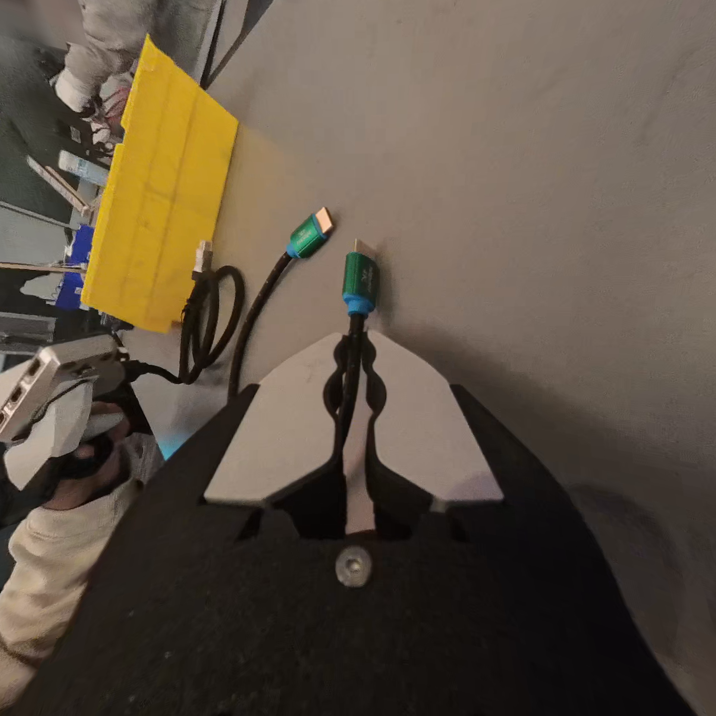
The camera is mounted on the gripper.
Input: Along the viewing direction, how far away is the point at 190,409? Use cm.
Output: Somewhere near 33.5 centimetres.
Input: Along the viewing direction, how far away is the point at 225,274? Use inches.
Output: Roughly 12.3 inches from the viewpoint.
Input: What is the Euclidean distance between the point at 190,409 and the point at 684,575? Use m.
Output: About 0.373 metres.
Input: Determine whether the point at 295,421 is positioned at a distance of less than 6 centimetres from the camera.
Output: No.
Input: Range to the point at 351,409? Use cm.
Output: Its depth is about 14.0 centimetres.
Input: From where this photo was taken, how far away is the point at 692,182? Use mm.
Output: Somewhere near 83 millimetres.
